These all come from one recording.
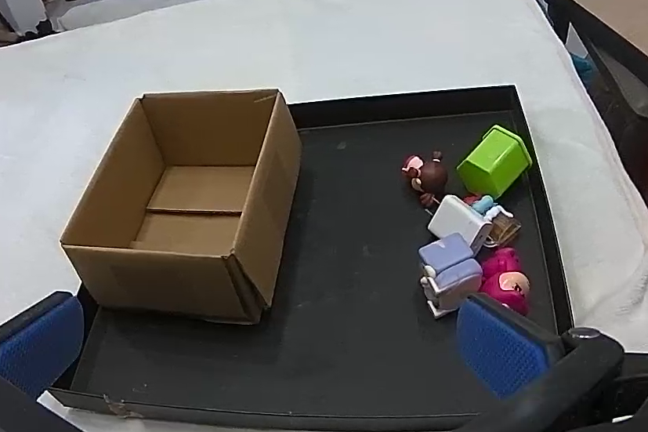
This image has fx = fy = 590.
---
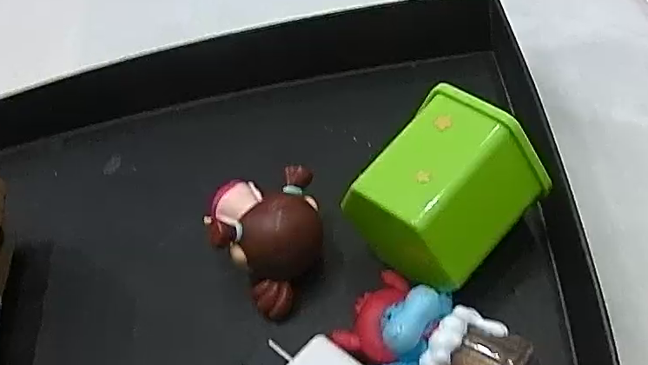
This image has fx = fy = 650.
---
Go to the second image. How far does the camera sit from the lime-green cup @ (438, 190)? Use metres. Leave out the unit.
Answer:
0.186
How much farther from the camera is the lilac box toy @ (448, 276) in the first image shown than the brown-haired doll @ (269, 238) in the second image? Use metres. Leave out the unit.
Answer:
0.198
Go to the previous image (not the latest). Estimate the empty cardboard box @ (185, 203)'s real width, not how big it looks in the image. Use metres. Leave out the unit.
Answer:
0.177
